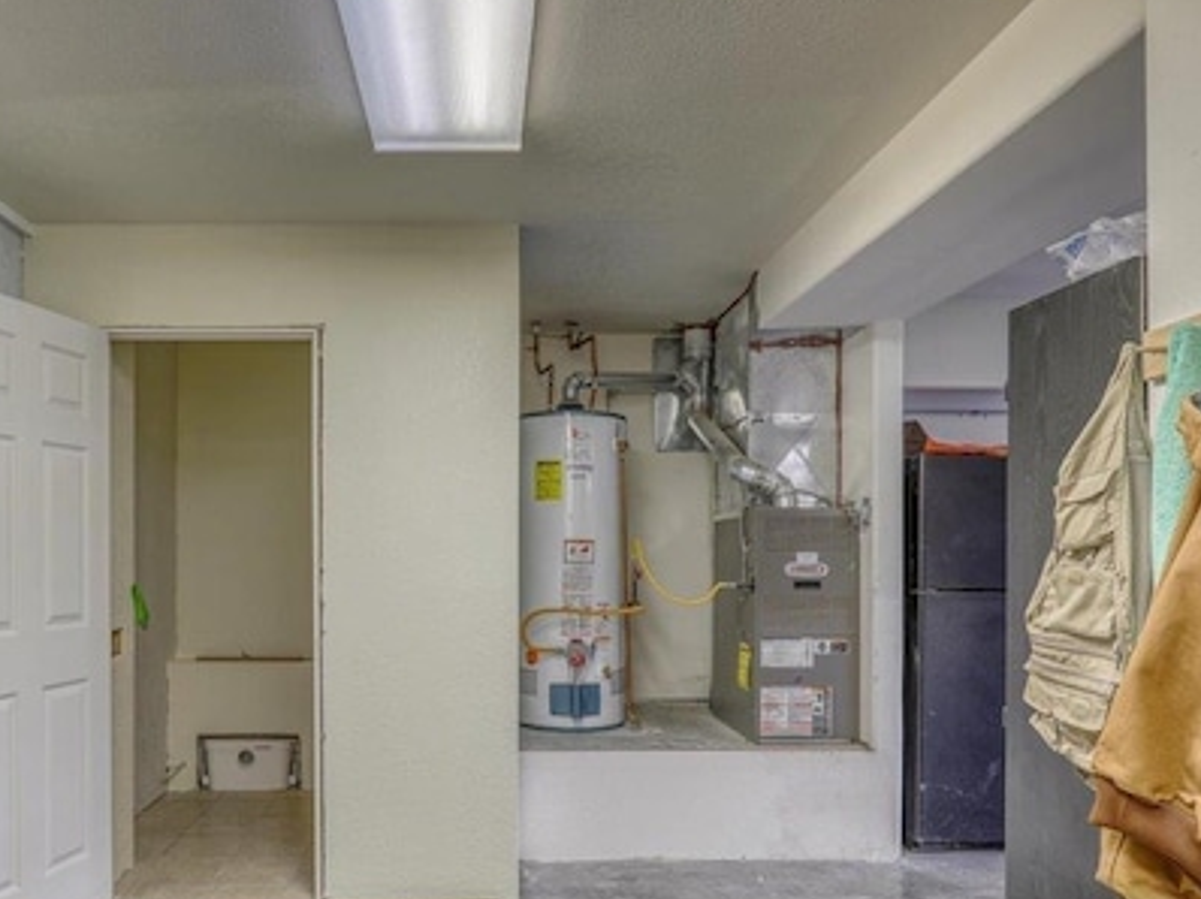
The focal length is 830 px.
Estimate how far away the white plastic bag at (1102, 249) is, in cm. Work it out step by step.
Edge pixels: (1047, 253), (1146, 215)
Physical size ≈ 21.0 cm
Apparent size = √((1146 - 1047)² + (253 - 215)²) = 106 px
Distance = focal length × physical size / apparent size = 830 × 21.0 / 106 = 164.4 cm
